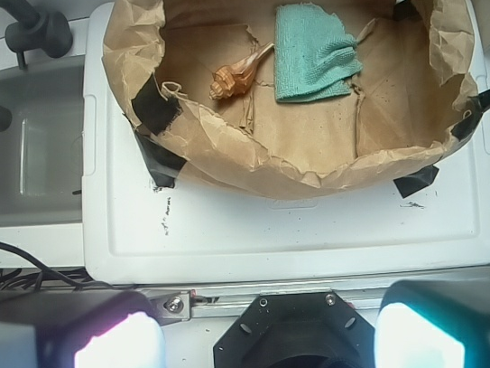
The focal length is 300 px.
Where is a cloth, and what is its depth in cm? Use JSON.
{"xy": [310, 51], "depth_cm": 28.1}
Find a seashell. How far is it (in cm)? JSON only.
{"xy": [237, 72], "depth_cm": 27.1}
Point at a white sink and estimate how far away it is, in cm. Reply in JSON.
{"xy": [38, 155], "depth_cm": 36.8}
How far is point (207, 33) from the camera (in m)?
0.29
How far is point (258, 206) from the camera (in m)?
0.29
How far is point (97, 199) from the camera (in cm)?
29.0
